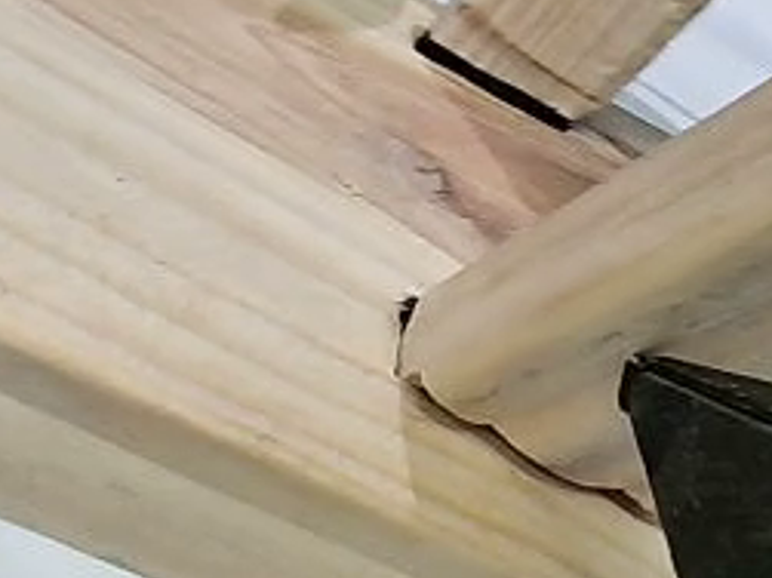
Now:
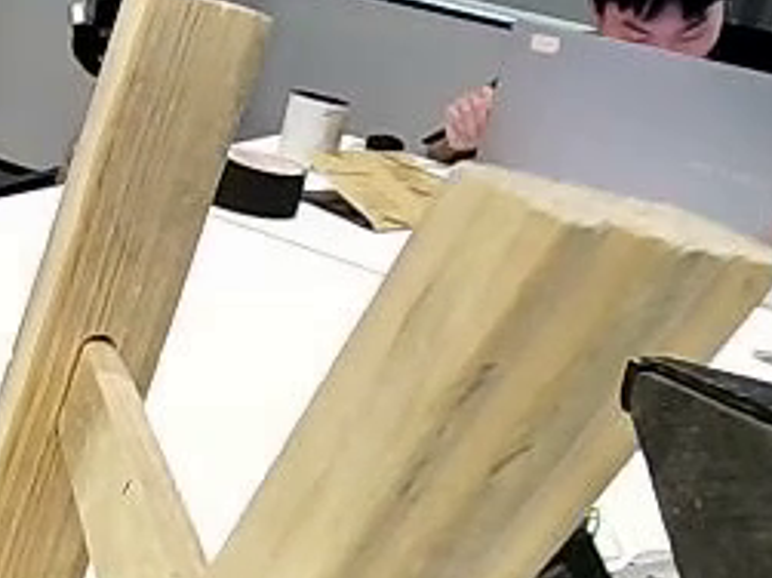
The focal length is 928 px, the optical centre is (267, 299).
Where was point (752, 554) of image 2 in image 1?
on the gripper
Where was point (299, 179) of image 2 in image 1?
out of view
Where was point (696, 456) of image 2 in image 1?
on the gripper
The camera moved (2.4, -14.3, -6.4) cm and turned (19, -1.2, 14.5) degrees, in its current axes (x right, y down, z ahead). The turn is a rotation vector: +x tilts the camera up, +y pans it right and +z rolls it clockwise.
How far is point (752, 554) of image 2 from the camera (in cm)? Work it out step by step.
In image 1: it moves with the camera, so can't triangulate
Depth by eye ≈ 7.6 cm
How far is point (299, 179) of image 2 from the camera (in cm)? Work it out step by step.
In image 1: out of view, so can't triangulate
Depth by eye ≈ 90.1 cm
